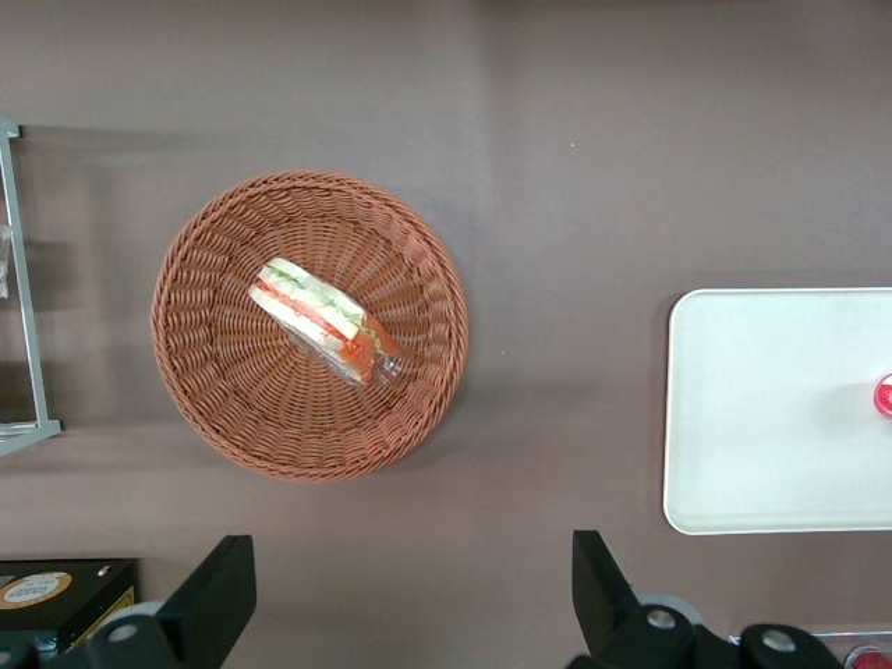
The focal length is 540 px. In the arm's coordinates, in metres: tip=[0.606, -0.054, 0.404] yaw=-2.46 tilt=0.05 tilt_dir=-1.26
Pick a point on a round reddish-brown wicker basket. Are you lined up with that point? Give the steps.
Round reddish-brown wicker basket: pixel (265, 403)
Going straight down, the gripper lands at: (429, 349)
Offset right in the picture: about -0.168 m
Offset up in the picture: about -0.055 m
Picture right, in the arm's axes = (cos(yaw), sin(yaw)) = (cos(-2.46), sin(-2.46)) = (-0.777, -0.630)
Picture up, in the arm's axes = (-sin(yaw), cos(yaw)) = (0.630, -0.777)
Move = offset right * picture right + offset up * picture up = -0.168 * (-0.777, -0.630) + (-0.055) * (0.630, -0.777) = (0.096, 0.149) m
New position = tip + move = (0.606, -0.054) + (0.096, 0.149) = (0.702, 0.095) m
Distance to move = sqrt(0.096^2 + 0.149^2) = 0.177 m
Lined up (within 0.02 m)? 0.177 >= 0.02, so no
